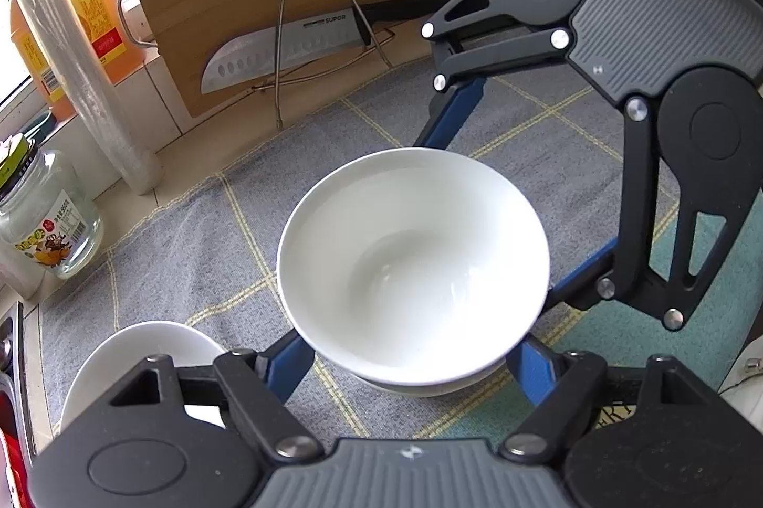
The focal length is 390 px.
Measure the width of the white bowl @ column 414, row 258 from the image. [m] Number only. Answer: 0.104
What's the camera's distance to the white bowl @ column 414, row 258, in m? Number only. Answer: 0.184
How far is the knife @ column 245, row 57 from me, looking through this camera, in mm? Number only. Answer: 332
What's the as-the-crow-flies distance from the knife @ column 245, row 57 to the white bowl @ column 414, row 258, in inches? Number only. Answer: 11.5
